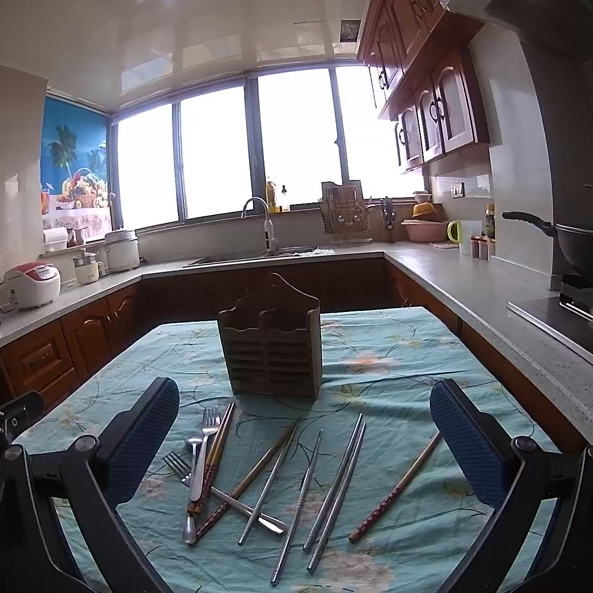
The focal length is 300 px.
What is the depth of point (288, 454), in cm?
33.0
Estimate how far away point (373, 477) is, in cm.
27.7
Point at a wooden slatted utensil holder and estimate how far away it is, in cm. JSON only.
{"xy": [270, 348], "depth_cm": 43.7}
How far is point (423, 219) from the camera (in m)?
1.84
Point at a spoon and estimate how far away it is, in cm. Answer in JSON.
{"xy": [189, 530], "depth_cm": 21.1}
